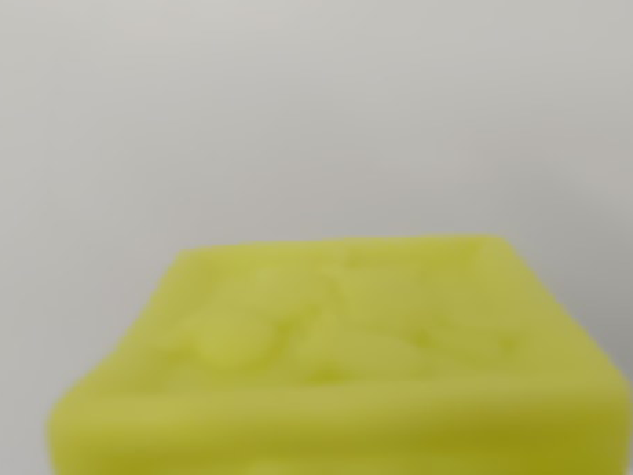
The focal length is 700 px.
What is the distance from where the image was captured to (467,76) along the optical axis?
0.279 metres

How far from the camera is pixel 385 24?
0.276 m

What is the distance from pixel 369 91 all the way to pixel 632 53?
105 mm

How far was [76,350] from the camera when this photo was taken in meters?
0.320

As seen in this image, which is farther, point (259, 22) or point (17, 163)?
point (17, 163)

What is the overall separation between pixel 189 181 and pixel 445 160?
0.108 meters

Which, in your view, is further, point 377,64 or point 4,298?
point 4,298

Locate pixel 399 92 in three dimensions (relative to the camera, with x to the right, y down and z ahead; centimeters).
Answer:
(3.4, -5.9, 28.3)

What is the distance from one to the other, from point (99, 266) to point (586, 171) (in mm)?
212

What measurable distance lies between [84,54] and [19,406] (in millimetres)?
162

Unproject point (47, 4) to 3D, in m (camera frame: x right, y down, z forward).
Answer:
(-0.106, -0.092, 0.283)

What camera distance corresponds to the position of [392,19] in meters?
0.275

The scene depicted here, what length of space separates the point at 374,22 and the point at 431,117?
4.4 cm

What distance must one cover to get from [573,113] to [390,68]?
0.252 ft

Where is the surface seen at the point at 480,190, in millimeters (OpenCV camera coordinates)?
(69, -20, 290)

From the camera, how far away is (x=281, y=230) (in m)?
0.301

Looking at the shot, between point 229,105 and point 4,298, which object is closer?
point 229,105

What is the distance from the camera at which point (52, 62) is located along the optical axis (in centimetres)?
28.9

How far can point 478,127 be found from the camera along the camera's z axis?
0.931 ft

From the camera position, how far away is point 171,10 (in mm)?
281

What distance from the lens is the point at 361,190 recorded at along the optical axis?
0.294 m
